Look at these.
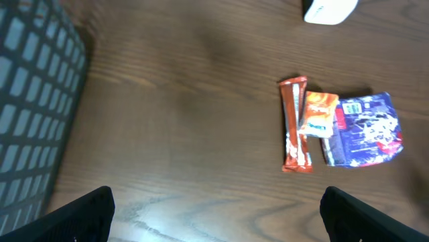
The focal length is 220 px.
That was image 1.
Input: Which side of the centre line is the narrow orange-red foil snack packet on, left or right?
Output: right
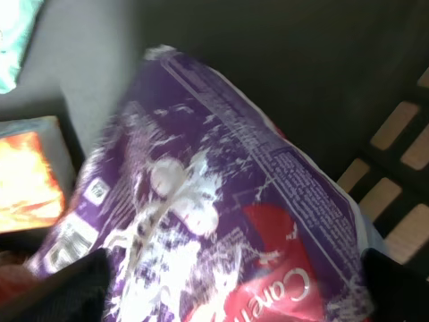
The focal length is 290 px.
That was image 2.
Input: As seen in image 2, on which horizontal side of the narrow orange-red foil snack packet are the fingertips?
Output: right
